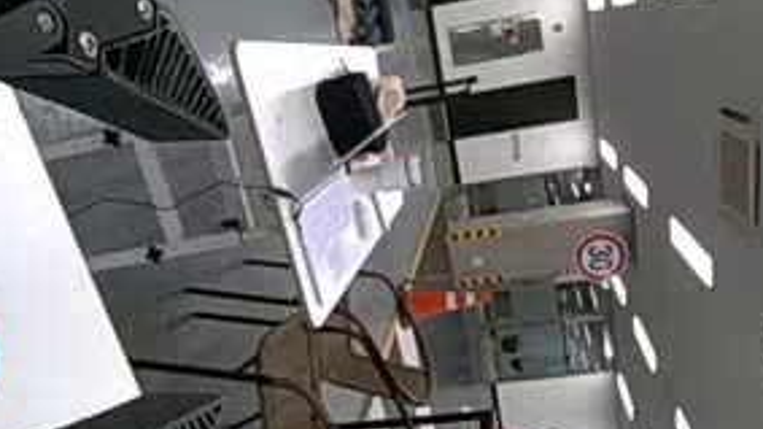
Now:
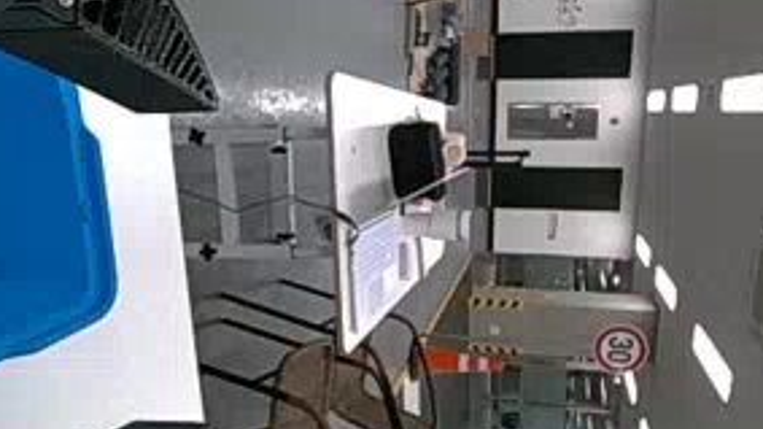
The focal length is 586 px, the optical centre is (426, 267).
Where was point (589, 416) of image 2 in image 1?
[584, 325]
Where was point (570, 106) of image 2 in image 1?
[510, 21]
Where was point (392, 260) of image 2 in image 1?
[347, 222]
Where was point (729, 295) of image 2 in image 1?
[697, 183]
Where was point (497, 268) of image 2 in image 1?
[468, 199]
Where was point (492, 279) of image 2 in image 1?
[465, 211]
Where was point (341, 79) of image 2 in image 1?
[247, 48]
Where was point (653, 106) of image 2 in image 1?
[594, 5]
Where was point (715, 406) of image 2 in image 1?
[700, 291]
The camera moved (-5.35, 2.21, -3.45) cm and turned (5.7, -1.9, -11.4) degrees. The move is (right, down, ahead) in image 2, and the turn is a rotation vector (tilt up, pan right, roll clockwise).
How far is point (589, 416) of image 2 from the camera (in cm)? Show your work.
Same point in image 1: (584, 325)
Lens distortion: small
Corrected for the turn = (584, 325) rotated by (-5.7, 1.9, 11.4) degrees = (587, 418)
Shift in x = 587 - 589 = -2 px, too small to triangulate
Depth ≈ 1132.4 cm
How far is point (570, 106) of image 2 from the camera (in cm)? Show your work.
Same point in image 1: (510, 21)
Lens distortion: small
Corrected for the turn = (510, 21) rotated by (-5.7, 1.9, 11.4) degrees = (567, 108)
Shift in x = 567 - 570 = -3 px, too small to triangulate
Depth ≈ 919.8 cm
